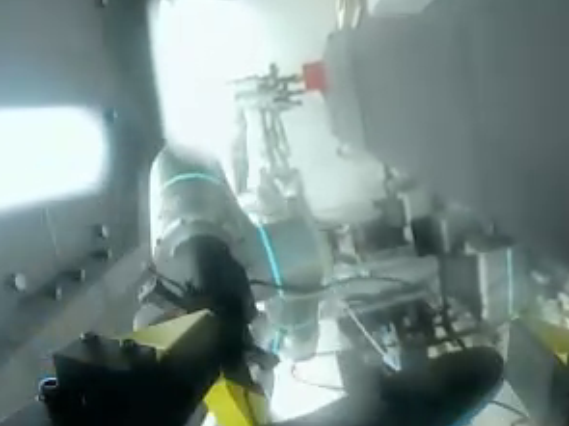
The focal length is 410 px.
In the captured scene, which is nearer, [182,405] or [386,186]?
[182,405]

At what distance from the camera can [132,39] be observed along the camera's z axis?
442.9 centimetres

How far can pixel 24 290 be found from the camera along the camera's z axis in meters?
2.78

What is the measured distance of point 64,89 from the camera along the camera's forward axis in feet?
10.80

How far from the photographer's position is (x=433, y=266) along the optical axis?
2.10 m

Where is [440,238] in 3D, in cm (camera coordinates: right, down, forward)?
(85.9, 14.9, 215.0)

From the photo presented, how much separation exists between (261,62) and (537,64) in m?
4.42

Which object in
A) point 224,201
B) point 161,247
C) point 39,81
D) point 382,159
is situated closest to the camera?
point 161,247

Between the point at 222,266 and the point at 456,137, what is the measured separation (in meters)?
0.51

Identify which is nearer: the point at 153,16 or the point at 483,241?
the point at 483,241

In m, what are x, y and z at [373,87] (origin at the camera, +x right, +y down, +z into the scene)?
(0.296, -0.429, 1.325)

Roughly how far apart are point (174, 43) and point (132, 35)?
56.1 centimetres

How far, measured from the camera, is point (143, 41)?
14.829 ft

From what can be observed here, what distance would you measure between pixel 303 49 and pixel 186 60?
55.74 inches

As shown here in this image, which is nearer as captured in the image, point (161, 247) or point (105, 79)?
point (161, 247)

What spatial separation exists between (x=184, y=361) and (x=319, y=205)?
4439 mm

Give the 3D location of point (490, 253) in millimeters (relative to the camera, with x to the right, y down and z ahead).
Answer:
(973, 211, 1769)

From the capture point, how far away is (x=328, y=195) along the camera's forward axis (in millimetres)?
4481

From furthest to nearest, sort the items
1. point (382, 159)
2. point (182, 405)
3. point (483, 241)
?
1. point (483, 241)
2. point (382, 159)
3. point (182, 405)

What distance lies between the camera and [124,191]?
4.47 metres

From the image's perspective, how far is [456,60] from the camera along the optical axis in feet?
1.88

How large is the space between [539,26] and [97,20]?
442.2 cm

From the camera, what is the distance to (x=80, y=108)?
357.6 cm
